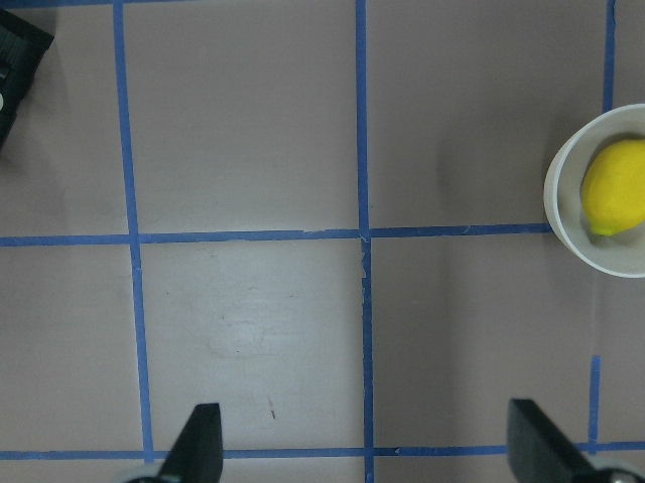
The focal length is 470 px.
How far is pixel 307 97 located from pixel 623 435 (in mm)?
493

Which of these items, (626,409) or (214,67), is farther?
(626,409)

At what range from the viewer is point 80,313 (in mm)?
500

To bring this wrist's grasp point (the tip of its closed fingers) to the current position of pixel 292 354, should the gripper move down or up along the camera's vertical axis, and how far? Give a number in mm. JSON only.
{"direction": "down", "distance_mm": 62}

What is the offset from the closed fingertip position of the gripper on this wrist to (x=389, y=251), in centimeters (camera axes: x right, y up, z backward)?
(5.4, 5.0, -32.6)

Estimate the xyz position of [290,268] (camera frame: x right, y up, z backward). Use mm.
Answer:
(-36, -26, -490)

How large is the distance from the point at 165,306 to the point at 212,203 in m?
0.121

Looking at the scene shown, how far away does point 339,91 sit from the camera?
18.44 inches

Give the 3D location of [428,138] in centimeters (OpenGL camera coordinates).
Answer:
(10.5, 10.6, -47.2)

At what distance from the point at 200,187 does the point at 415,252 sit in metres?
0.233

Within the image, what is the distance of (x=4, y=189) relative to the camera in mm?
486

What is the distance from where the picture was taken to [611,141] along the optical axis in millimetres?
462

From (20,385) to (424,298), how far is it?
0.450 meters

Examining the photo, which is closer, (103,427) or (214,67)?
(214,67)

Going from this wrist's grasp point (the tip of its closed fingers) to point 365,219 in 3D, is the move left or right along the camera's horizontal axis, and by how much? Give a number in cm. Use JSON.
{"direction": "right", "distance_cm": 2.9}

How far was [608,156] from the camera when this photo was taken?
42.8 centimetres

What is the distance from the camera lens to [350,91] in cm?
46.8

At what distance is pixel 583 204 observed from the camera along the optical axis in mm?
448

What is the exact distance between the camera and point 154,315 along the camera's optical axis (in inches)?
19.63

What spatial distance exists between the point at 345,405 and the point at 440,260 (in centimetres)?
18.7

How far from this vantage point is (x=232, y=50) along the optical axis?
0.466m

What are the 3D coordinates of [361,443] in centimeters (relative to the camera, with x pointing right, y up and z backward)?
(3.9, -21.8, -51.0)

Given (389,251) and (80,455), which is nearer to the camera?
(389,251)

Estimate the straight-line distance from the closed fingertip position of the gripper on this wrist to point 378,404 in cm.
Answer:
36.6

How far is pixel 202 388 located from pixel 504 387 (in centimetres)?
32.5
